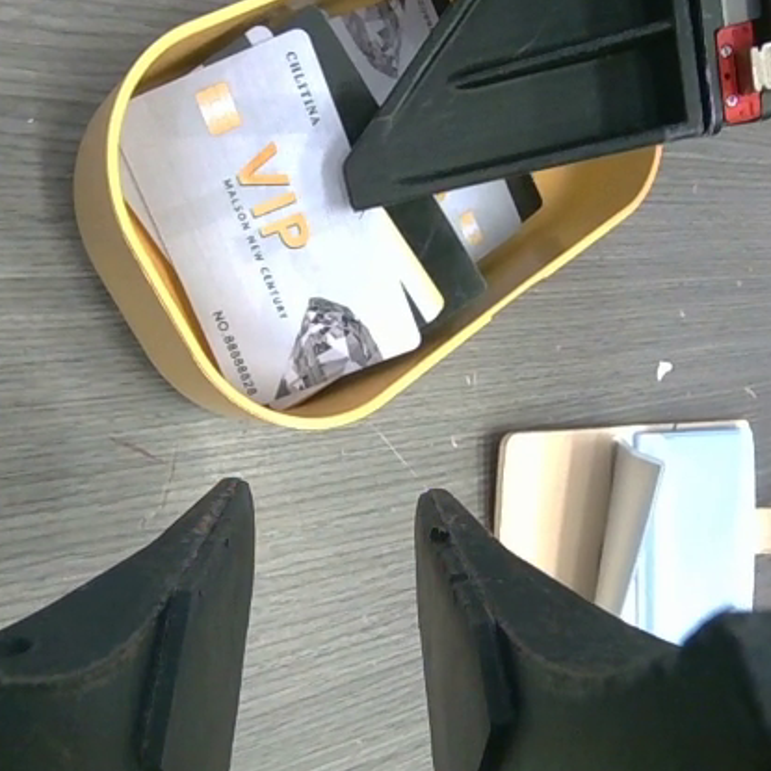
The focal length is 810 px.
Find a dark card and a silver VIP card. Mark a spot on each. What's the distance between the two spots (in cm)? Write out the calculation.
Dark card: pixel (430, 255), depth ≈ 20.4 cm
Silver VIP card: pixel (272, 246), depth ≈ 19.5 cm
Difference across the image ≈ 3.9 cm
Depth difference = 20.4 − 19.5 = 0.9 cm
Distance = √(difference across the image² + depth difference²) = √(3.9² + 0.9²) = 4.0 cm
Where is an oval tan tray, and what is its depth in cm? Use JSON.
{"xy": [132, 301], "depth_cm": 19.0}
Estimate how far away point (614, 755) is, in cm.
4.8
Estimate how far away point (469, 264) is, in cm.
20.9
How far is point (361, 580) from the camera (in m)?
0.257
